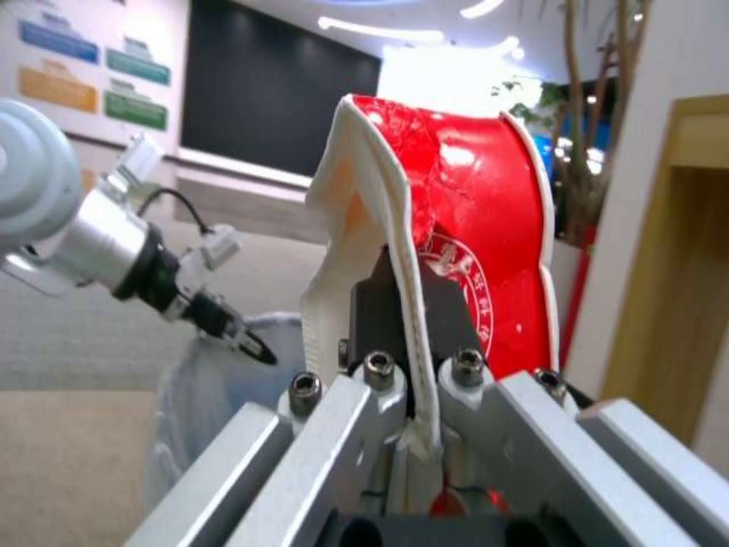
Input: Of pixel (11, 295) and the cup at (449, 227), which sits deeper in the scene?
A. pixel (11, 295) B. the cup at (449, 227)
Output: A
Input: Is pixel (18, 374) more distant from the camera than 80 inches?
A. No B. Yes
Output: A
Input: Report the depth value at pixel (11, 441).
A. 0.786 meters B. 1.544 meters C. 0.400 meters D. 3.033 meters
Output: A
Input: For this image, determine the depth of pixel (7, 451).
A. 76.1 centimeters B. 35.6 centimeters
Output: A
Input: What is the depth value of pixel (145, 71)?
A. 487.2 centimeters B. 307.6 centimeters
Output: A
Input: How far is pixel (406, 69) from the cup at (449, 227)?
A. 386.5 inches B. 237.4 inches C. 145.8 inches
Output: B
